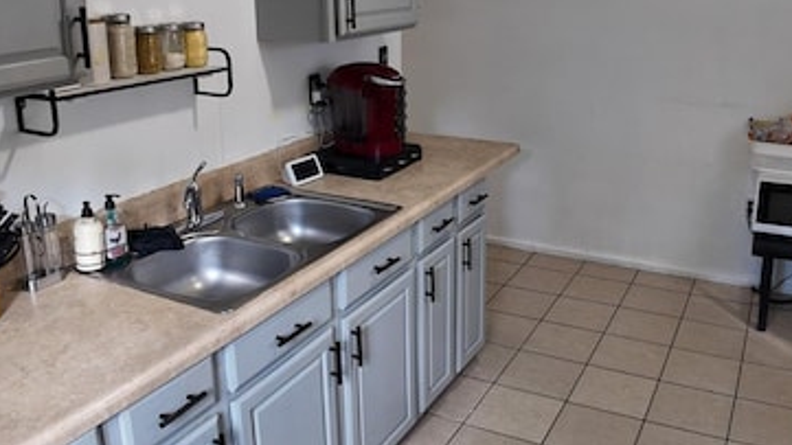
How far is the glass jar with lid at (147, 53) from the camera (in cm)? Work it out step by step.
Opposite edges: (147, 25), (151, 74)
Physical size ≈ 13.2 cm
Size in the image = sqrt((151 - 147)^2 + (74 - 25)^2) = 49 px
Focal length ≈ 780 px
Distance from the camera = focal length * physical size / size in the image = 780 * 13.2 / 49 = 210.1 cm
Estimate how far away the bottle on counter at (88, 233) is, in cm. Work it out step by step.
Opposite edges: (87, 201), (90, 274)
Physical size ≈ 18.3 cm
Size in the image = sqrt((90 - 87)^2 + (274 - 201)^2) = 73 px
Distance from the camera = focal length * physical size / size in the image = 780 * 18.3 / 73 = 195.5 cm
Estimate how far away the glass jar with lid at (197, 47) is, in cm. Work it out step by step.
Opposite edges: (194, 21), (197, 68)
Physical size ≈ 13.4 cm
Size in the image = sqrt((197 - 194)^2 + (68 - 21)^2) = 47 px
Distance from the camera = focal length * physical size / size in the image = 780 * 13.4 / 47 = 222.4 cm
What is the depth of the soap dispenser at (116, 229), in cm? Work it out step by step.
Opposite edges: (114, 194), (118, 264)
Physical size ≈ 18.2 cm
Size in the image = sqrt((118 - 114)^2 + (264 - 194)^2) = 70 px
Distance from the camera = focal length * physical size / size in the image = 780 * 18.2 / 70 = 202.8 cm
